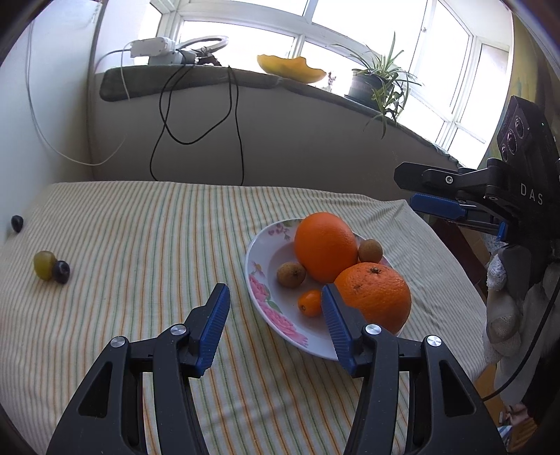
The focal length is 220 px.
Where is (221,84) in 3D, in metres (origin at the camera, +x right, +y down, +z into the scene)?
(-0.117, -0.322, 0.374)

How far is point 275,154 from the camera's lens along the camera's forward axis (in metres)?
0.53

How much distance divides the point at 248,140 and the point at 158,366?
515 mm

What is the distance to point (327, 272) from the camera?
0.20 metres

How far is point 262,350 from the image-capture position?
0.16 m

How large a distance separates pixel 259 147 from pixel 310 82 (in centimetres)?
22.6

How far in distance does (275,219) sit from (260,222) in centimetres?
2.5

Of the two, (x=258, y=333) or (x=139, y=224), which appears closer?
(x=258, y=333)

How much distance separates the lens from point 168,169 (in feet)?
1.54

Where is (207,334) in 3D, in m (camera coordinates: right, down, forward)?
(-0.027, 0.040, 0.077)

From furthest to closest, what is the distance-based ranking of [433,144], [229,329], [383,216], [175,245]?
[433,144]
[383,216]
[175,245]
[229,329]

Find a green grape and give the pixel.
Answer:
[44,265]

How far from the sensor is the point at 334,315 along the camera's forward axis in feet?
0.31

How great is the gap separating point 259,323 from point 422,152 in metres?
0.80

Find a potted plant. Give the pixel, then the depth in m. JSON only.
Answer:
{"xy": [378, 84], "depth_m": 0.422}

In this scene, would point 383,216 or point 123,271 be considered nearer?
point 123,271

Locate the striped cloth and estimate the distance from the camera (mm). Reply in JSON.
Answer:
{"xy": [140, 224], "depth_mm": 231}

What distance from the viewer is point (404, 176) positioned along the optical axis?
0.400 ft

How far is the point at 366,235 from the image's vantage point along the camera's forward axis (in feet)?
1.10

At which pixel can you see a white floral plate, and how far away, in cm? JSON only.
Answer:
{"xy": [270, 317], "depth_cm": 15.6}

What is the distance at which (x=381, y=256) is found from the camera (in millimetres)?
196

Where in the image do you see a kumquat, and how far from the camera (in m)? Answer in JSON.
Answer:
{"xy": [309, 303], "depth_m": 0.185}
